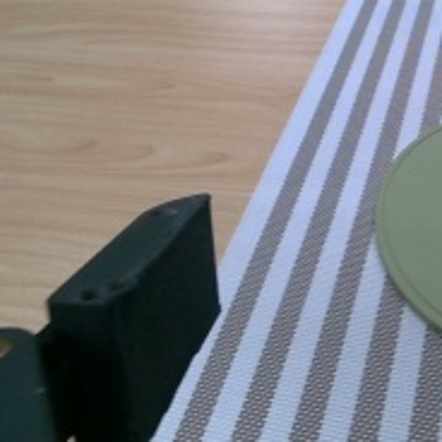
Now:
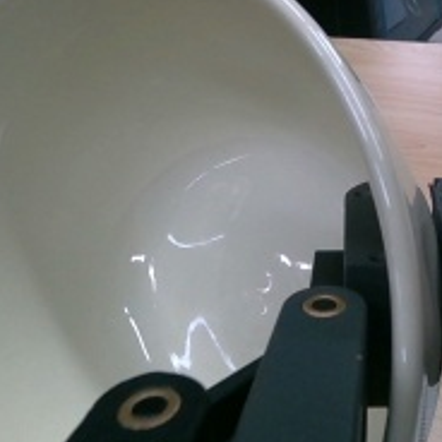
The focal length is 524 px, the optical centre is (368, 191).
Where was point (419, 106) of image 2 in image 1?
[174, 40]
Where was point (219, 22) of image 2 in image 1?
out of view
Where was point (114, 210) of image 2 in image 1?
out of view
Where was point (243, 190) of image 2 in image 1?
out of view
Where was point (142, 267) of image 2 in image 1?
out of view
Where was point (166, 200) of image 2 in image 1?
out of view
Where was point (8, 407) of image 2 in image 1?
out of view
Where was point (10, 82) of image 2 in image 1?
out of view
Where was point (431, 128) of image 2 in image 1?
[183, 64]
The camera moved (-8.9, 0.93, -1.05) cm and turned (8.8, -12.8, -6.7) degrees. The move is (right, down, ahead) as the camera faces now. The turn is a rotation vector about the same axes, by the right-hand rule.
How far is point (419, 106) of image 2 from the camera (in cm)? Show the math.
Same point in image 1: (174, 40)
Lens distortion: small
With the camera's turn undone = (174, 40) rotated by (-8.8, 12.8, 6.7) degrees = (315, 116)
Shift in x = 315 - 419 = -104 px
Pixels from centre = 315 - 368 = -53 px
Depth = (focal length * move right - pixels from centre * move ahead) / shift = (524 * (-8.9) - (-53) * (-1.05)) / (-104) = (-4663.6 - 55.65) / (-104) = -4719.25 / (-104) = 45.4 cm
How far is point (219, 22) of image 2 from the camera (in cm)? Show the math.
Same point in image 1: out of view, so can't triangulate
Depth ~ 12.2 cm
